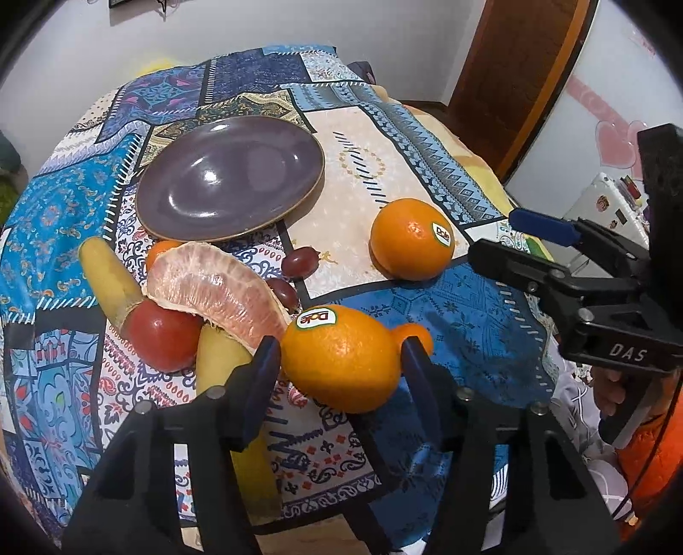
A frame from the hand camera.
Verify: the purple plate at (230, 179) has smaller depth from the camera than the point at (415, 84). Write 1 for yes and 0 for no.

1

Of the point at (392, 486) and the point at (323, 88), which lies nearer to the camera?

the point at (392, 486)

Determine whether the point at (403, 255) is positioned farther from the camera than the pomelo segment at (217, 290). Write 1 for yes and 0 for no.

1

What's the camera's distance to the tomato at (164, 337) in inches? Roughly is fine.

5 inches

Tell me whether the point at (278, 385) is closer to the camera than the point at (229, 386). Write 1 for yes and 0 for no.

0

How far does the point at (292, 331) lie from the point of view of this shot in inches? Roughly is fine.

4 inches

